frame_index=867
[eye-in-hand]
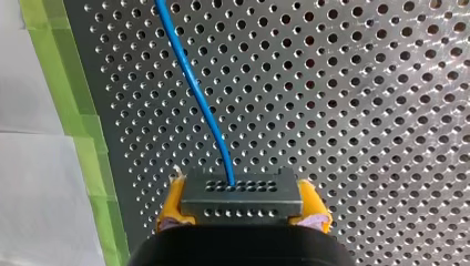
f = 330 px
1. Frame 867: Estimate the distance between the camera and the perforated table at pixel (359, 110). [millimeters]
318 millimetres.
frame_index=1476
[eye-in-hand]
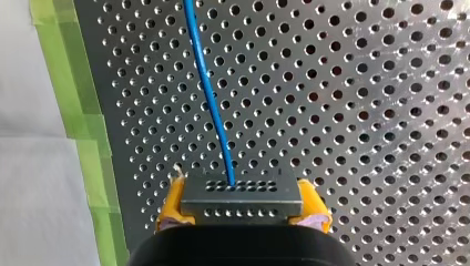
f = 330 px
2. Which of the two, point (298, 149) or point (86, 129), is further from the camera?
Point (86, 129).
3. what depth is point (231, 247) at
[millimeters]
80 millimetres.
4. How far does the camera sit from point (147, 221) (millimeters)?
373 millimetres.
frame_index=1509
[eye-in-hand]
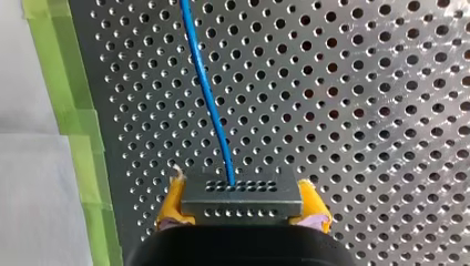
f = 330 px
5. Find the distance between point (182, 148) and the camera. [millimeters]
332 millimetres.
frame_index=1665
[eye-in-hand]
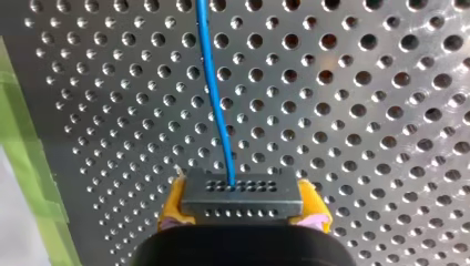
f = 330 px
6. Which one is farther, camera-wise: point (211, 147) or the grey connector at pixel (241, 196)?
Point (211, 147).
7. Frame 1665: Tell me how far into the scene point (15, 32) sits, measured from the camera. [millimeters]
226 millimetres.
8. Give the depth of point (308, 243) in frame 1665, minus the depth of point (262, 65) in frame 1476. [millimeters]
-211 millimetres.
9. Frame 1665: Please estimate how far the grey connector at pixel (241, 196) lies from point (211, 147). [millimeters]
120 millimetres.
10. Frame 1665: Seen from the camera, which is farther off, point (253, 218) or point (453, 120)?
Point (453, 120).
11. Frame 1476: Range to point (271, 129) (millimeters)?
308 millimetres.
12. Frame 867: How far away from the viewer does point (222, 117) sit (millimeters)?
351 millimetres.
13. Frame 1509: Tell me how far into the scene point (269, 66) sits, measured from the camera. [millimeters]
289 millimetres.
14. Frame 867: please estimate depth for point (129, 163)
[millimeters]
394 millimetres.
